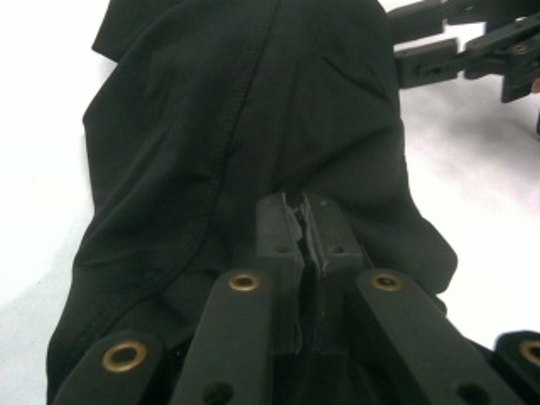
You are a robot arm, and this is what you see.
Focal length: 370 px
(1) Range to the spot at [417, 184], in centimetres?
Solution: 22.0 cm
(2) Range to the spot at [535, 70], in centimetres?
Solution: 21.6 cm
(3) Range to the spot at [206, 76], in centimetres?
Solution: 12.5 cm
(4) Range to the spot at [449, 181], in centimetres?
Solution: 23.0 cm
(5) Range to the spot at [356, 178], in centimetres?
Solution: 14.7 cm
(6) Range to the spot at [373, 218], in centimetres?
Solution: 14.8 cm
